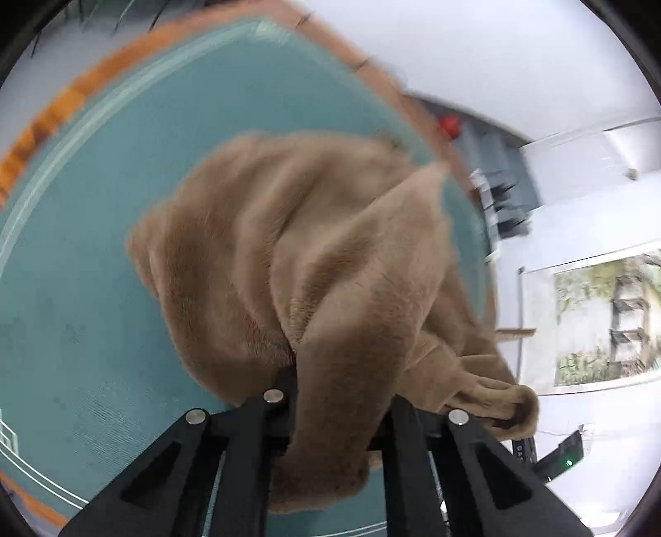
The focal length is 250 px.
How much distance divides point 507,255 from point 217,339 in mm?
1777

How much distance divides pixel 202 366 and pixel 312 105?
1.213ft

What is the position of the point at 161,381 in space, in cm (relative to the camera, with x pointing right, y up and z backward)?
(-13.1, -7.9, -16.2)

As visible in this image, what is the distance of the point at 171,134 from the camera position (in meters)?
0.190

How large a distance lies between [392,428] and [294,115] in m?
0.357

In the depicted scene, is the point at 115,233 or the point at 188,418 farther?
the point at 115,233

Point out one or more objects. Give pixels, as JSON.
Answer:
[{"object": "fluffy brown towel", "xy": [288, 247]}, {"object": "teal mat", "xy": [83, 269]}]

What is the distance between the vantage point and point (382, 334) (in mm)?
70

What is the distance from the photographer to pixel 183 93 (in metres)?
0.198

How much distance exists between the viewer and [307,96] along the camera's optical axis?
1.022 feet

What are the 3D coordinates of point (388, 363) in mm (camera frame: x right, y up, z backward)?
(18, -23, -70)

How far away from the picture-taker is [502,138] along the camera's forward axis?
1523 millimetres

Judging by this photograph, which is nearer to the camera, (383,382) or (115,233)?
(383,382)

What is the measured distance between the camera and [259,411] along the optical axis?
7.2 centimetres

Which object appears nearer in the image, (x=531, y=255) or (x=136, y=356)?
(x=136, y=356)

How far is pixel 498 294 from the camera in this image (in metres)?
1.334

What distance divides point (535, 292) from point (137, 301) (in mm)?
1665

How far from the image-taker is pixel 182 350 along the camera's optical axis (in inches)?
4.34
